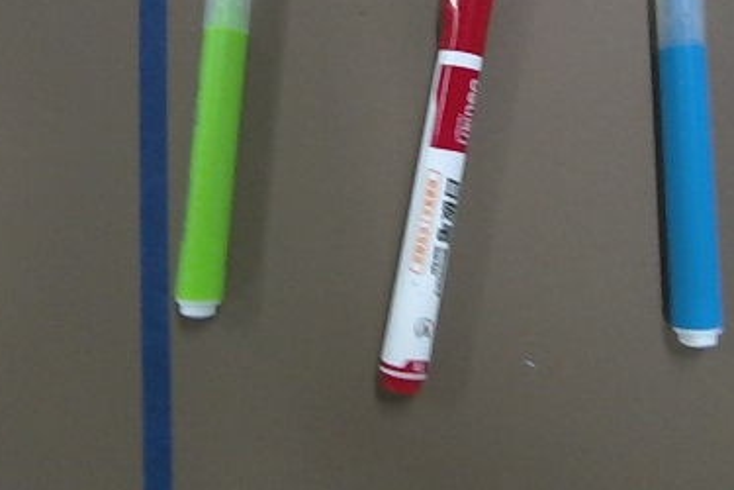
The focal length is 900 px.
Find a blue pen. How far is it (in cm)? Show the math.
Pixel: (689, 189)
Opposite edges: (662, 145), (711, 142)
Size in the image = √((711 - 662)² + (145 - 142)²) = 49 px
Physical size ≈ 1.6 cm
Distance = focal length · physical size / size in the image = 900 · 1.6 / 49 = 29.4 cm
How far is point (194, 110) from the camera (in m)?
0.317
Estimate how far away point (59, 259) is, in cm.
31.6
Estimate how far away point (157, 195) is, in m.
0.316
